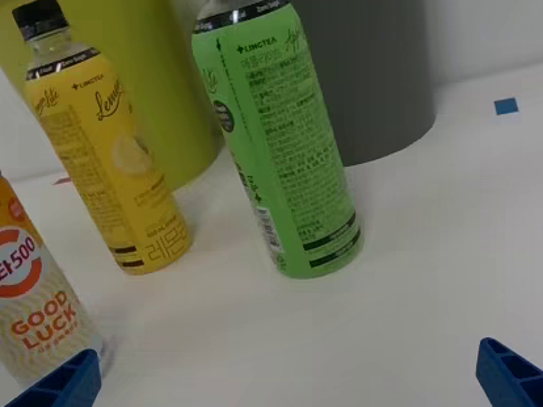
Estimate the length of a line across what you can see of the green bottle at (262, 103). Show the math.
Physical size: about 6.0 cm
Edge pixels: (219, 119), (318, 83)
Size in pixels = sqrt((318 - 219)^2 + (119 - 83)^2) = 105 px
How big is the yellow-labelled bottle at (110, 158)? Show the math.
Physical size: about 20.5 cm
Edge pixels: (26, 4), (168, 263)
Size in pixels = sqrt((168 - 26)^2 + (263 - 4)^2) = 295 px
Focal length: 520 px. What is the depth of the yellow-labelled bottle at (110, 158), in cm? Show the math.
Depth = focal length * physical size / size in pixels = 520 * 20.5 / 295 = 36.1 cm
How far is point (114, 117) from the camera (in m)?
0.358
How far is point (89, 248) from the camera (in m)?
0.483
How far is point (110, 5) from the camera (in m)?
0.455
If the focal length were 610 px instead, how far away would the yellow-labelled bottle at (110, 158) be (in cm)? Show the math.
Depth = focal length * physical size / size in pixels = 610 * 20.5 / 295 = 42.4 cm
